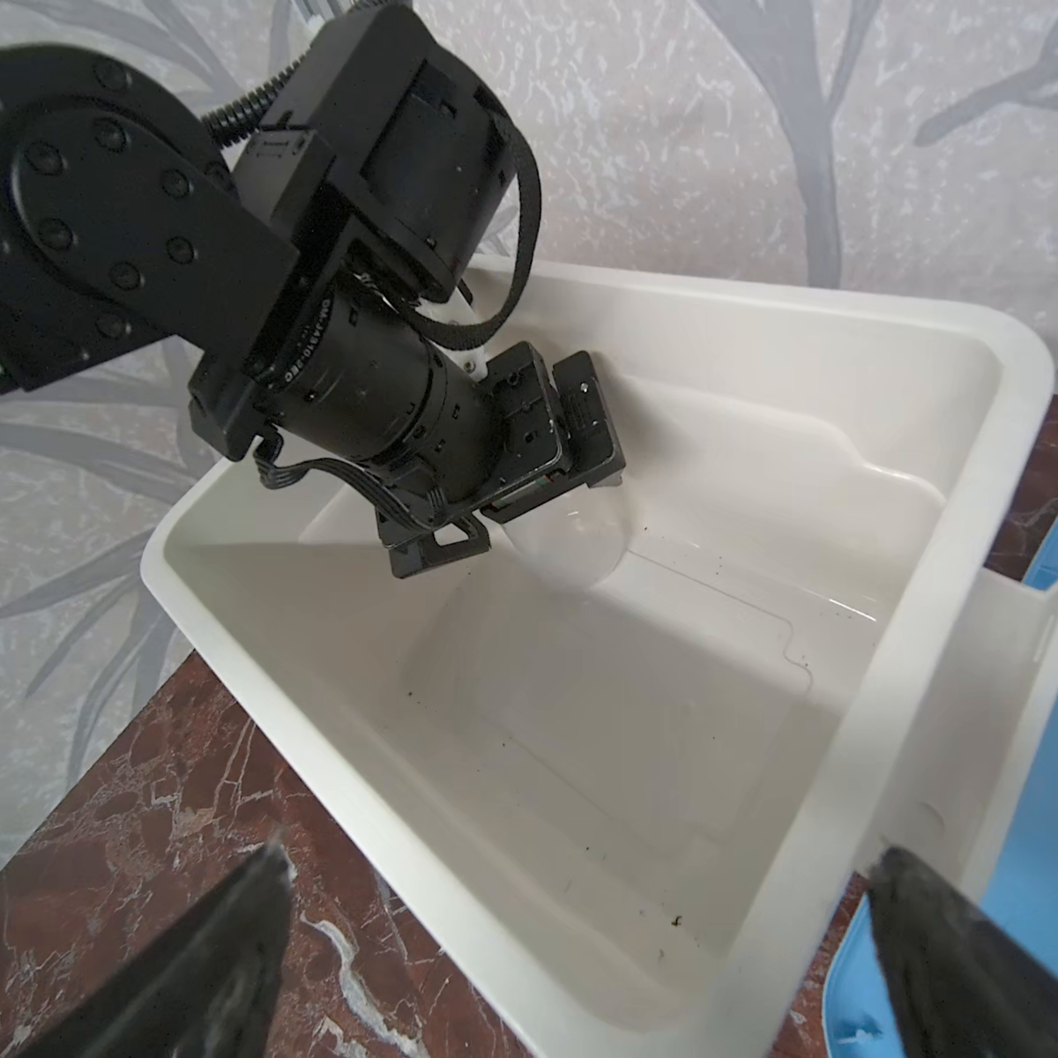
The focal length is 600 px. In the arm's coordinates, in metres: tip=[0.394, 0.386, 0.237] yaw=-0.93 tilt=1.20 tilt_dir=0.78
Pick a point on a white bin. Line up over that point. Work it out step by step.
White bin: pixel (608, 769)
Where the gripper would land: (748, 997)
Error right in the image ≈ -0.056 m
Error up in the image ≈ 0.097 m
Image right, in the arm's axes = (cos(yaw), sin(yaw)) = (cos(-0.93), sin(-0.93)) = (0.598, -0.802)
Image up, in the arm's axes = (-sin(yaw), cos(yaw)) = (0.802, 0.598)
Move = error right · image right + error up · image up = -0.056 · (0.598, -0.802) + 0.097 · (0.802, 0.598) = (0.044, 0.103) m
Goal = tip + move = (0.394, 0.386) + (0.044, 0.103) = (0.438, 0.489) m
Distance to move = √(0.044² + 0.103²) = 0.112 m
Lined up before the move (within 0.02 m)? 0.112 ≥ 0.02, so no
